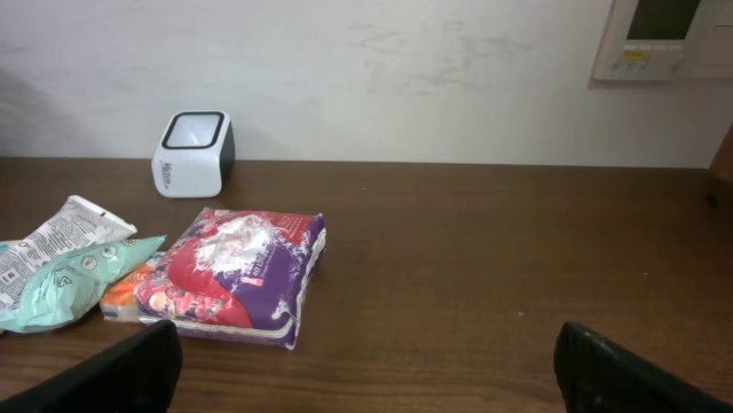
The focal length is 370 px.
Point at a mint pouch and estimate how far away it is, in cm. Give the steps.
Location: (64, 288)
Edge pixels: (60, 255), (98, 301)
Size in the image = sqrt((98 - 60)^2 + (301 - 255)^2) = 60 px
Actual size ≈ 4.9 cm
Depth = focal length * actual size / size in the image = 370 * 4.9 / 60 = 30.2 cm
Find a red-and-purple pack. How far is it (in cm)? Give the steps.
Location: (225, 285)
Edge pixels: (158, 263), (307, 281)
Size in the image = sqrt((307 - 158)^2 + (281 - 263)^2) = 150 px
Actual size ≈ 12.1 cm
Depth = focal length * actual size / size in the image = 370 * 12.1 / 150 = 29.8 cm
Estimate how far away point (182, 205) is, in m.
0.50
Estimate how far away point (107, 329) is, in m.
0.31
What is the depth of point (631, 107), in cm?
56.1
